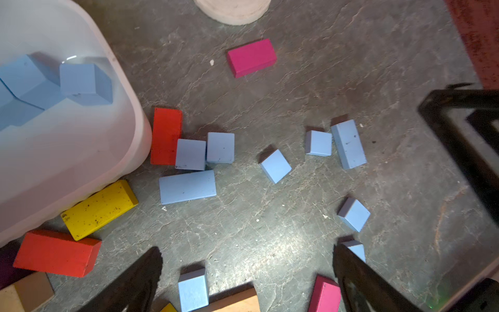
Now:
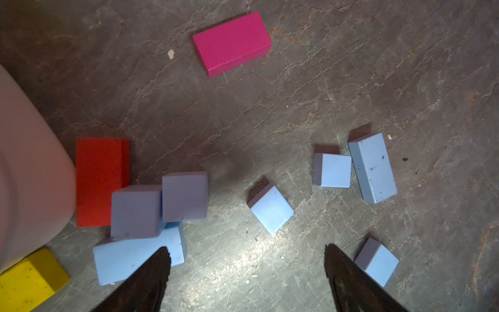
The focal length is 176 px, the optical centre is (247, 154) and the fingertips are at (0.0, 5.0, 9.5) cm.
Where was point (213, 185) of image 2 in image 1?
[236, 148]
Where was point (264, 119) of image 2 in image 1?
[271, 107]
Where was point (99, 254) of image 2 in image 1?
[163, 182]
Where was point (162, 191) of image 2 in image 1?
[207, 142]
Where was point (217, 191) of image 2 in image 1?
[238, 153]
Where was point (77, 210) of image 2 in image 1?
[151, 154]
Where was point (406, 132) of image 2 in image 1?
[374, 123]
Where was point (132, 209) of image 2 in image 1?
[190, 150]
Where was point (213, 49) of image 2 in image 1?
[240, 59]
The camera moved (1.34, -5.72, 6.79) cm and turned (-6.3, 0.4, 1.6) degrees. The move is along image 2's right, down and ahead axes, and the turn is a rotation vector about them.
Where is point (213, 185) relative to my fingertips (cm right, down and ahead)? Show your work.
In image 1: (236, 148)
Lens distortion: small
Without the rotation = (236, 148) rotated by (6.3, -0.4, -1.6) degrees = (234, 129)
Parallax in y = 129 - 185 = -56 px
Pixels from centre = 129 - 154 = -25 px
Depth = (focal length · move down - pixels from centre · move ahead) / parallax = (176 · (-5.72) - (-25) · 6.79) / (-56) = (-1006.72 - (-169.75)) / (-56) = -836.97 / (-56) = 14.9 cm
Right of the camera = (x - centre x) · depth / focal length = (213 - 247) · 14.9 / 176 = -2.9 cm
Down from the camera = (y - centre y) · depth / focal length = (185 - 154) · 14.9 / 176 = 2.6 cm
Offset = (right, down, depth) - fingertips = (-2.9, 2.6, 14.9) - (0.0, 5.0, 9.5) = (-2.9, -2.4, 5.4) cm
Between the fingers? no
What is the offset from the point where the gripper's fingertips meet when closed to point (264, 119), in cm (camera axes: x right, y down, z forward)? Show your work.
In image 1: (271, 107)
Lens distortion: small
Without the rotation = (271, 107) rotated by (6.3, -0.4, -1.6) degrees = (269, 85)
Parallax in y = 85 - 119 = -34 px
Pixels from centre = 85 - 154 = -69 px
Depth = (focal length · move down - pixels from centre · move ahead) / parallax = (176 · (-5.72) - (-69) · 6.79) / (-34) = (-1006.72 - (-468.51)) / (-34) = -538.21 / (-34) = 15.8 cm
Right of the camera ≈ 1.5 cm
Down from the camera ≈ -3.0 cm
Offset = (right, down, depth) - fingertips = (1.5, -3.0, 15.8) - (0.0, 5.0, 9.5) = (1.5, -8.0, 6.3) cm
Between the fingers? no
